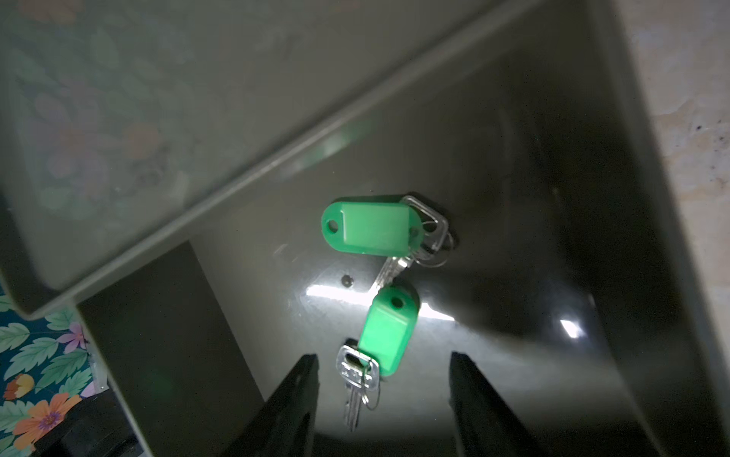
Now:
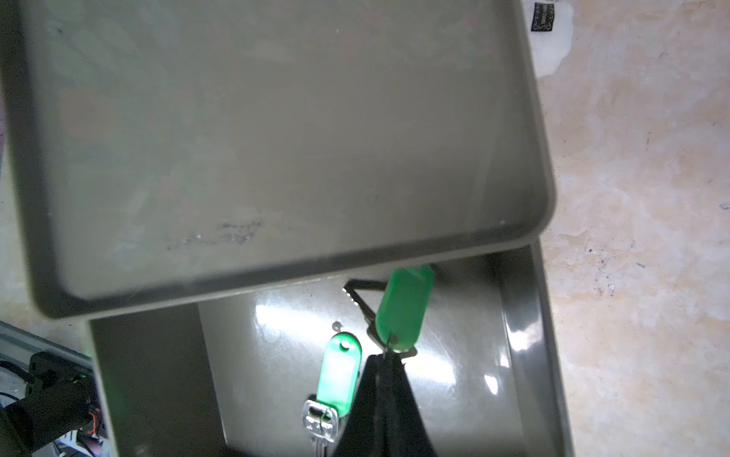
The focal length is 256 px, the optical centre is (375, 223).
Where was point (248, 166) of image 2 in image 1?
[134, 73]
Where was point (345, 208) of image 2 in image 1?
[252, 81]
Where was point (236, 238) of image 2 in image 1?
[151, 177]
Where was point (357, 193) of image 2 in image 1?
[261, 47]
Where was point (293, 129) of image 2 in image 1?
out of view
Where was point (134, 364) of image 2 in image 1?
[146, 349]
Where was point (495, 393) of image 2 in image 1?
[570, 333]
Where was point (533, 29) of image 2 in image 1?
out of view
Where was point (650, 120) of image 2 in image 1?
out of view
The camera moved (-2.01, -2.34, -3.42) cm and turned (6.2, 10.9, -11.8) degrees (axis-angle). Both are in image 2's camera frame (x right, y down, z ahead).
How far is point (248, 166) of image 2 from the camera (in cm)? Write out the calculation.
In image 1: (134, 73)
Lens distortion: small, but non-square pixels can throw off triangulation
Estimated depth ≈ 9.1 cm
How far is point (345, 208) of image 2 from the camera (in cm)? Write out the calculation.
In image 1: (252, 81)
Lens distortion: small, but non-square pixels can throw off triangulation
Estimated depth ≈ 8.5 cm
